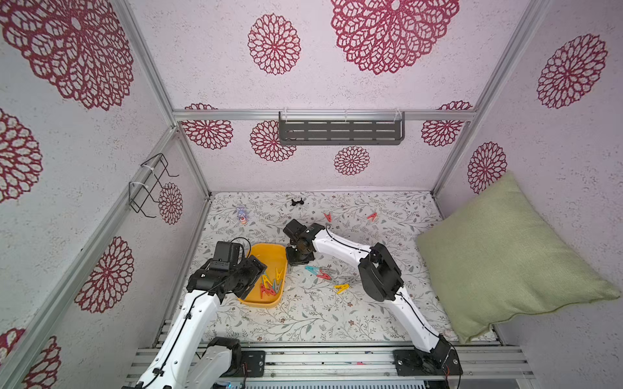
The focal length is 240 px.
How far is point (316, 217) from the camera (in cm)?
114.4
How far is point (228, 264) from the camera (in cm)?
59.7
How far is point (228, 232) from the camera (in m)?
1.090
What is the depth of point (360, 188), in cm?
127.7
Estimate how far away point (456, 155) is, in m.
1.085
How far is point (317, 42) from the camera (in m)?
0.782
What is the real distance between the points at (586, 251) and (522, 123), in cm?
42.5
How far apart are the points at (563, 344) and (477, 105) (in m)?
0.825
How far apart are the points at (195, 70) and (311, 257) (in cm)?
77.8
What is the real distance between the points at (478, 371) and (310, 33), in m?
1.181
